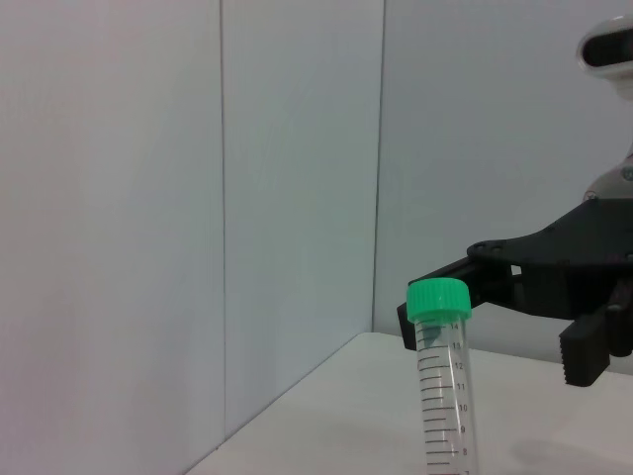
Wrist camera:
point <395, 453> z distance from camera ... 22.3 inches
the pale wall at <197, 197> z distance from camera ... 19.2 inches
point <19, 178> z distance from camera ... 13.5 inches
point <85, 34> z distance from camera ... 14.6 inches
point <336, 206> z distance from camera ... 29.1 inches
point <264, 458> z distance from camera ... 21.7 inches
